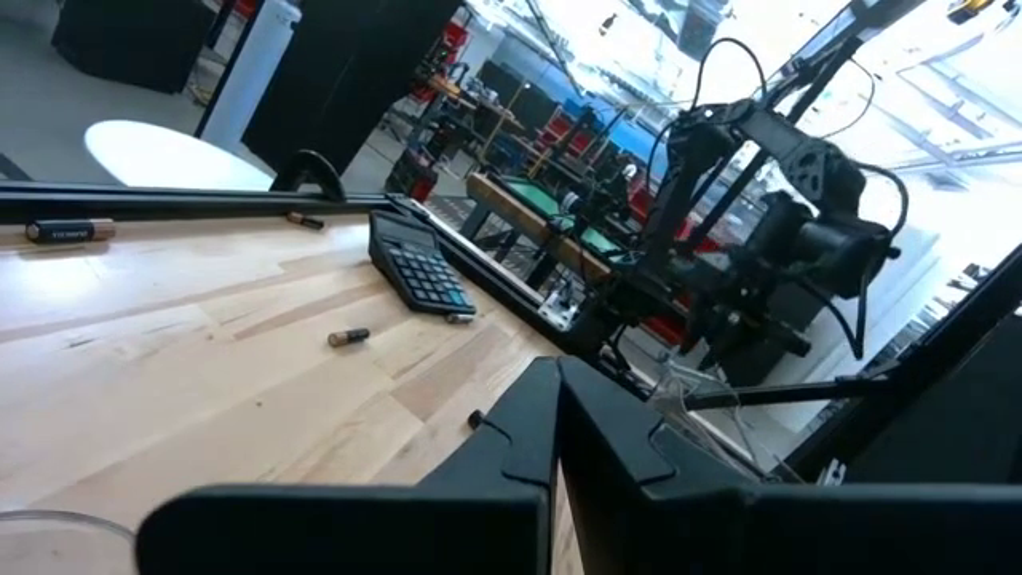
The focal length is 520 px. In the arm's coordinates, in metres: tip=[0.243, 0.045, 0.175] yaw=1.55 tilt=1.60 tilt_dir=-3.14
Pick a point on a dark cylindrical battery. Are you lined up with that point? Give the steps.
Dark cylindrical battery: pixel (48, 230)
Going straight down, the gripper lands: below the picture
Gap right in the picture ≈ -0.254 m
Gap up in the picture ≈ 0.226 m
Picture right, in the arm's axes = (cos(yaw), sin(yaw)) = (cos(1.55), sin(1.55)) = (0.021, 1.000)
Picture up, in the arm's axes = (-sin(yaw), cos(yaw)) = (-1.000, 0.021)
Move = gap right × picture right + gap up × picture up = -0.254 × (0.021, 1.000) + 0.226 × (-1.000, 0.021) = (-0.231, -0.249) m
Goal = tip + move = (0.243, 0.045) + (-0.231, -0.249) = (0.012, -0.204) m
Distance to move = √((-0.231)² + (-0.249)²) = 0.340 m
Lined up (within 0.02 m)? 0.340 ≥ 0.02, so no
